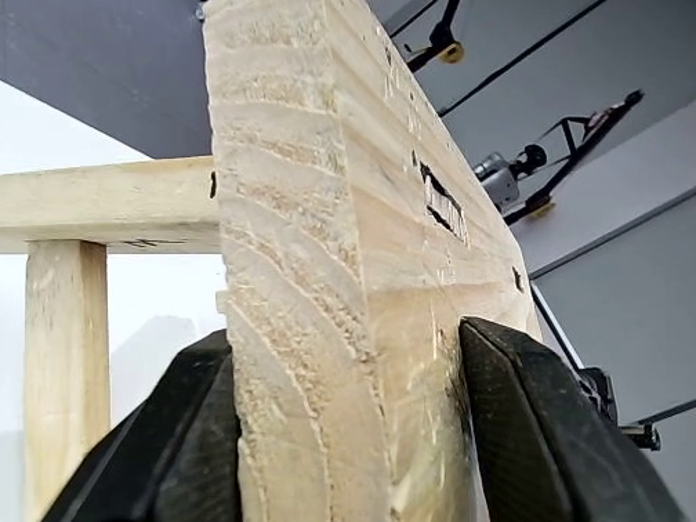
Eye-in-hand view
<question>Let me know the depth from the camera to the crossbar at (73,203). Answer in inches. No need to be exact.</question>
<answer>5</answer>
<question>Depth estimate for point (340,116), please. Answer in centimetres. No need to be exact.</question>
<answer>8</answer>
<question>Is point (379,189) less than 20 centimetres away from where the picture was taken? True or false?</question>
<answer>true</answer>
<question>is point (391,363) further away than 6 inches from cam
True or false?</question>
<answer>false</answer>
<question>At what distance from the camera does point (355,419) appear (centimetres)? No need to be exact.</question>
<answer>6</answer>
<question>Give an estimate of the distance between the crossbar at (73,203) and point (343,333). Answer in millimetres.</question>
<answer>103</answer>
